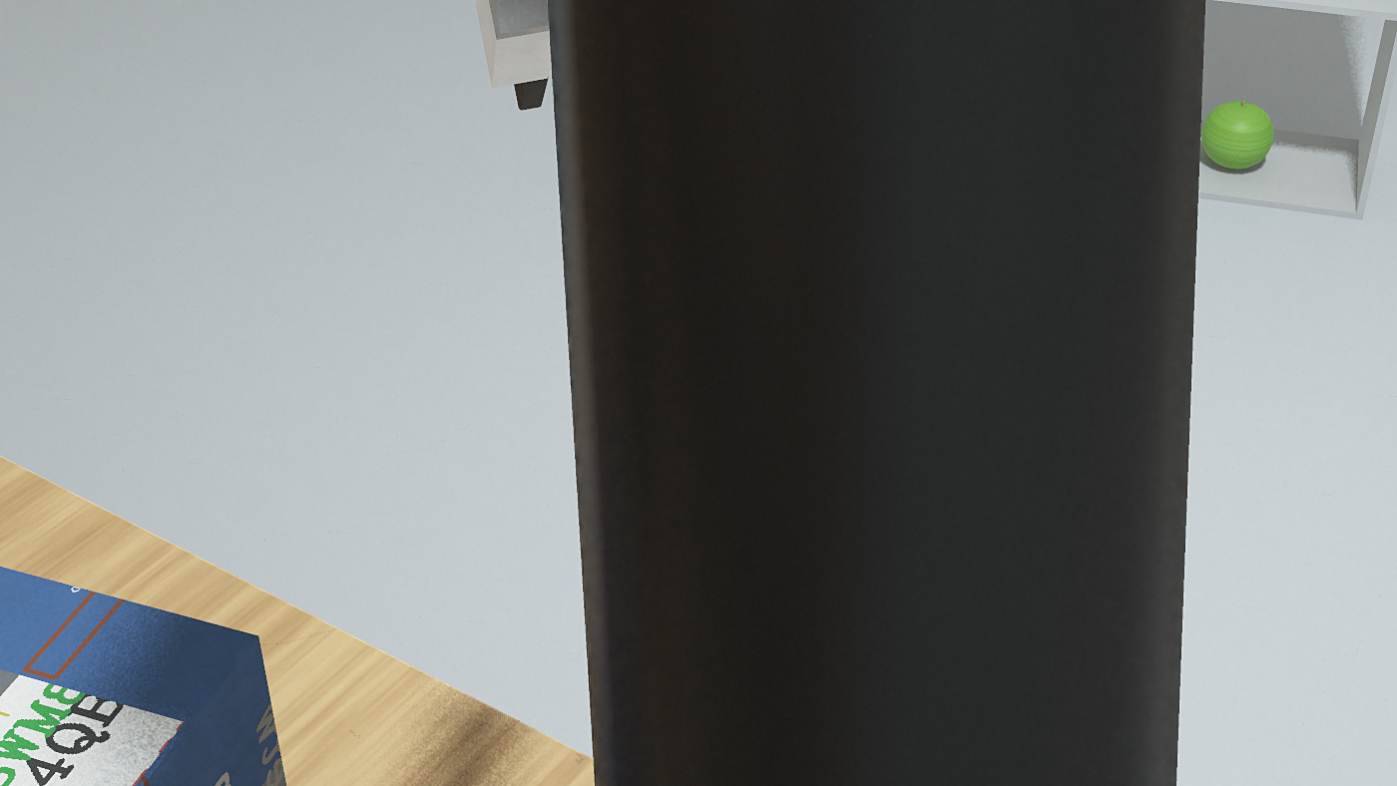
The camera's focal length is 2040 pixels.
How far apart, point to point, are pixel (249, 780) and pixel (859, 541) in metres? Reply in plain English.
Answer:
It comes to 0.236 m.
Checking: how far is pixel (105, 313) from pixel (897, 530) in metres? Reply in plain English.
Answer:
My estimate is 1.912 m.
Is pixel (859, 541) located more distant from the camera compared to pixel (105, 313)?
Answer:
no
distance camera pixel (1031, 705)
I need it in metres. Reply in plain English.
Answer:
Depth: 0.214 m.
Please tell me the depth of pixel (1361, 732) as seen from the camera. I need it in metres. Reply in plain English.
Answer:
Roughly 1.557 m.
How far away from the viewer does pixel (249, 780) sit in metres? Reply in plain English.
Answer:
It's roughly 0.407 m from the lens.
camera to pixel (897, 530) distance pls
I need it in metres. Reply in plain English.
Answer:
Somewhere near 0.205 m.
